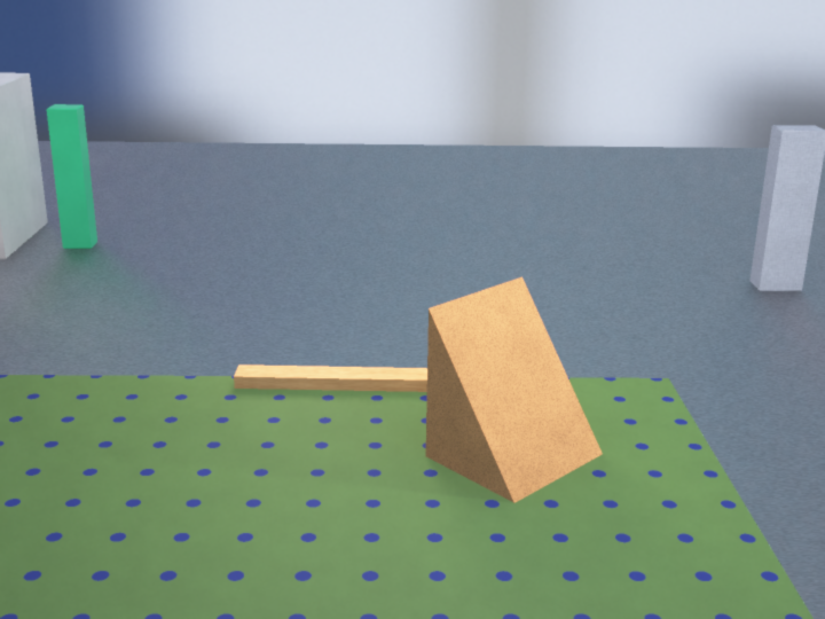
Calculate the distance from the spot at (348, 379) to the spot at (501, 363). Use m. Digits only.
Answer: 0.24
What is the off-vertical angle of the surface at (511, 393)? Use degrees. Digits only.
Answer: 36
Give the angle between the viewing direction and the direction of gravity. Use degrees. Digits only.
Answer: 69
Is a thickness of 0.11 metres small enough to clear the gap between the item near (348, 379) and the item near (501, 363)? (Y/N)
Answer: N
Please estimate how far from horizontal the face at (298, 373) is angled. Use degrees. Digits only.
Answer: 2
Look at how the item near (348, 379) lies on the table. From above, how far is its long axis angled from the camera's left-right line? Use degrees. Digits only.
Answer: 1
